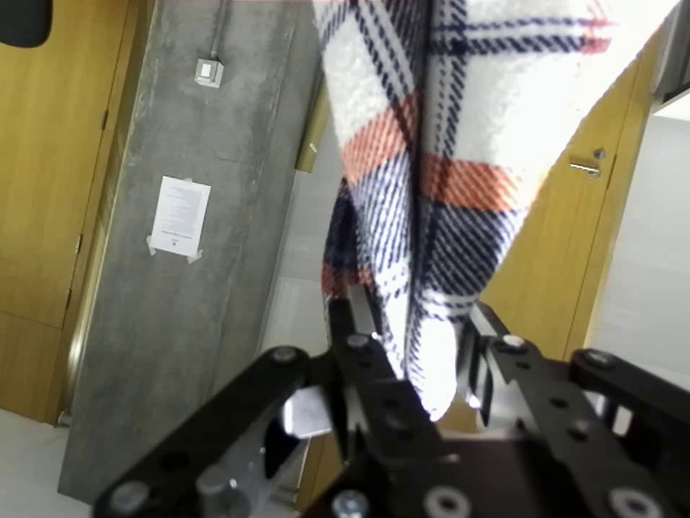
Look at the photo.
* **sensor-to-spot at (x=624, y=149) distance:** 7ft
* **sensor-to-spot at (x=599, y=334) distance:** 7ft
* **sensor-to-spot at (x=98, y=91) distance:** 8ft
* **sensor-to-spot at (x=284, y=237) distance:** 8ft
